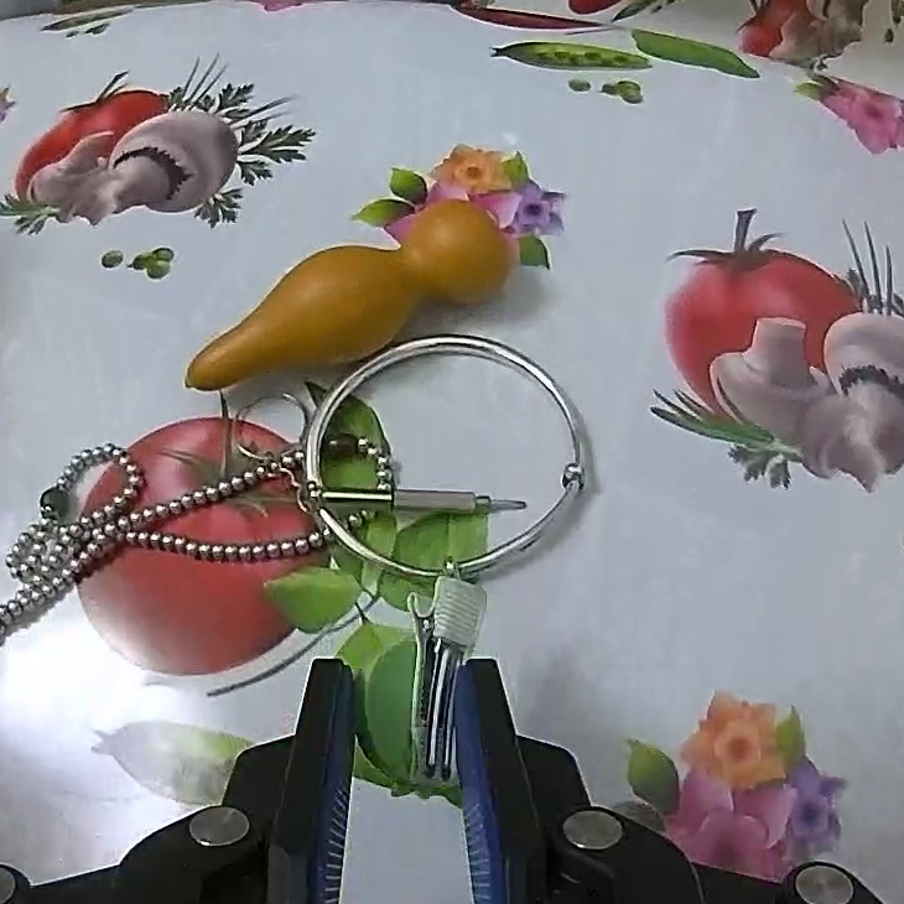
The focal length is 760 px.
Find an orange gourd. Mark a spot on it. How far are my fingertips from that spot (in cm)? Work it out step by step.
Where the fingertips would meet: at (399, 696), depth ~ 12.9 cm
Orange gourd: at (341, 305), depth ~ 18.1 cm
Ahead = object depth - fingertip depth = 18.1 - 12.9 = 5.2 cm
Right of the fingertips ~ -1.4 cm
Down from the fingertips ~ -8.0 cm
Distance = sqrt(ahead**2 + right**2 + down**2) = sqrt(5.2**2 + (-1.4)**2 + (-8.0)**2) = 9.6 cm
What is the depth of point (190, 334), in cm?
20.8
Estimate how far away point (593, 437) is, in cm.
18.4
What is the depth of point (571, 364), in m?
0.193
